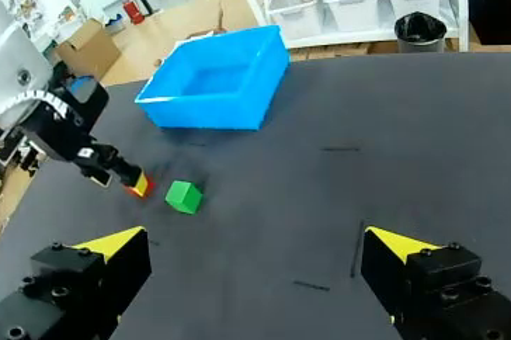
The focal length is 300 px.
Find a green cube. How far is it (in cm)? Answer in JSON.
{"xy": [183, 198], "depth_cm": 34.4}
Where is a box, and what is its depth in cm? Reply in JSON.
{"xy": [204, 107], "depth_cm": 41.5}
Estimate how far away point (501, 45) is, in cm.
122.1
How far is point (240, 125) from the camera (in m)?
0.423
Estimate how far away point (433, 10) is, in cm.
121.0
